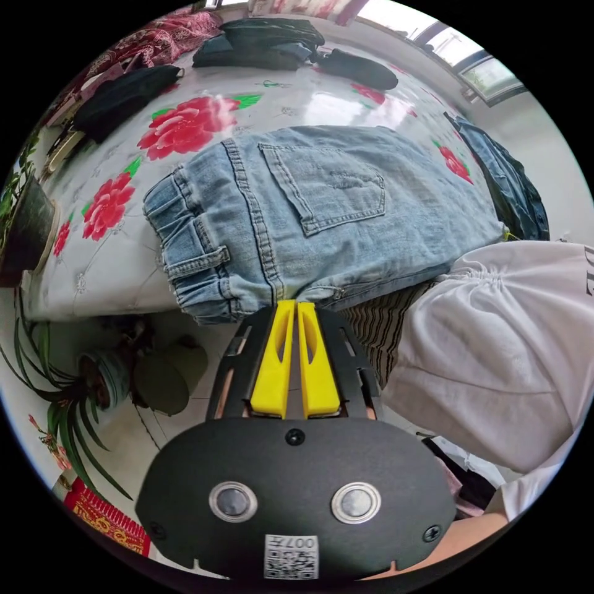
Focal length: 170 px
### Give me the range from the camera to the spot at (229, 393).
0.064 m

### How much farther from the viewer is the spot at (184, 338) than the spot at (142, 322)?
0.158 m

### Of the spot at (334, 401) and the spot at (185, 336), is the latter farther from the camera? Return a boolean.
true

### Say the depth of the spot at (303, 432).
0.047 m

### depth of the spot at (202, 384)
0.849 m

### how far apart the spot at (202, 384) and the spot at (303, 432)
1.066 m

